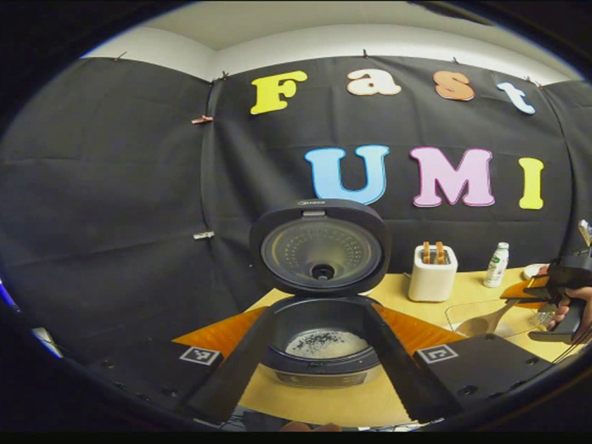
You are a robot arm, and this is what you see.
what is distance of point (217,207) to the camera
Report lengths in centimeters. 104.0cm
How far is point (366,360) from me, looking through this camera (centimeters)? 24.5cm
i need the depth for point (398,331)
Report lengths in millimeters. 100mm
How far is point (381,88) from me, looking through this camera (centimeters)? 71.7cm
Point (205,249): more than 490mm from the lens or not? Yes
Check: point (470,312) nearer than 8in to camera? No
